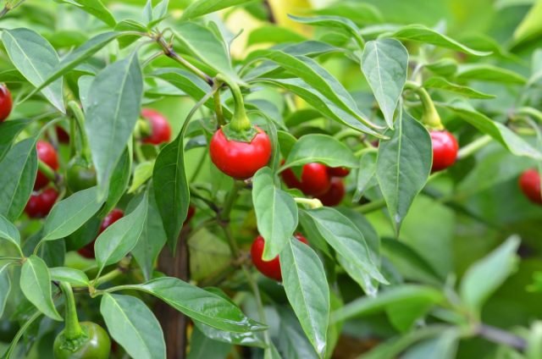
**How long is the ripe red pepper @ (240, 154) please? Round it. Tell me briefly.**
The longest side of the ripe red pepper @ (240, 154) is approximately 3 centimeters.

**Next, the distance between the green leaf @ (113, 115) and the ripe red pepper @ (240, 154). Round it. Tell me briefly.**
The Euclidean distance from the green leaf @ (113, 115) to the ripe red pepper @ (240, 154) measures 9 centimeters.

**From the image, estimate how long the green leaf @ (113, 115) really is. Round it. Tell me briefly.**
The maximum extent of the green leaf @ (113, 115) is roughly 5 centimeters.

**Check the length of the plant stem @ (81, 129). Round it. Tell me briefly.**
Along its longest axis, the plant stem @ (81, 129) measures 3 centimeters.

